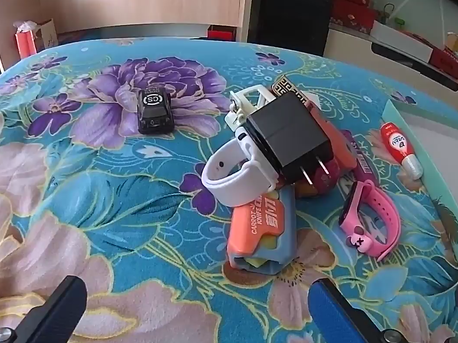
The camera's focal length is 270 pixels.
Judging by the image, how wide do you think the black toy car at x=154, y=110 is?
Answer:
Around 3.0 centimetres
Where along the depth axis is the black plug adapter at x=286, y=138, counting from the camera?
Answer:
Around 16.0 centimetres
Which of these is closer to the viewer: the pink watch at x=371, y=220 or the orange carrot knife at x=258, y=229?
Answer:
The orange carrot knife
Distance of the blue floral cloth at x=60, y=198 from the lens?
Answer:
Around 18.2 centimetres
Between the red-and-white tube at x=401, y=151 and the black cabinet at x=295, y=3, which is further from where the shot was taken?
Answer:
The black cabinet
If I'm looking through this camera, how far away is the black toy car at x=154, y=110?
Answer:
Around 22.3 centimetres
